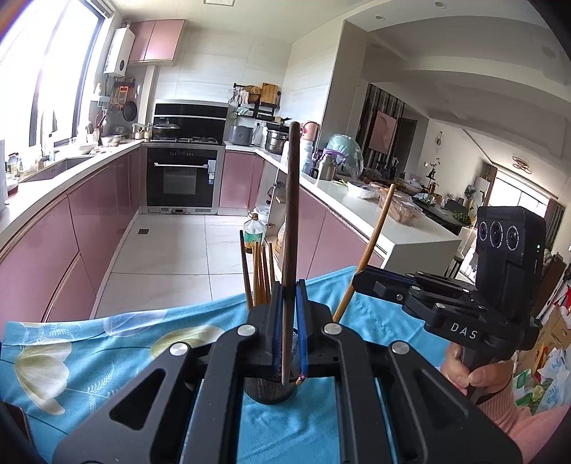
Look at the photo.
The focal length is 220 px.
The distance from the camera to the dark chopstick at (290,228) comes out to 4.2 in.
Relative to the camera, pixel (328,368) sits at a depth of 2.6 in.
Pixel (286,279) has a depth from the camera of 4.6 in.
